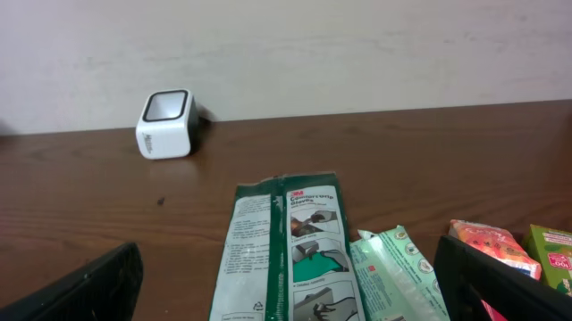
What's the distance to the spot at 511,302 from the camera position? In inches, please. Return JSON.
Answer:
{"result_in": 2.5}
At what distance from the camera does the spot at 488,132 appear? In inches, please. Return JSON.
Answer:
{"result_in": 19.6}
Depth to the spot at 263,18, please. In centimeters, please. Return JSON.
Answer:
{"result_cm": 51.6}
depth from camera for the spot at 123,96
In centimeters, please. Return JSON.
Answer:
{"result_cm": 60.6}
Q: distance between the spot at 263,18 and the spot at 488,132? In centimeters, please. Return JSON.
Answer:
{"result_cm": 44.2}
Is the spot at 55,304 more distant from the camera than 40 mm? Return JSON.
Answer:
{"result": true}
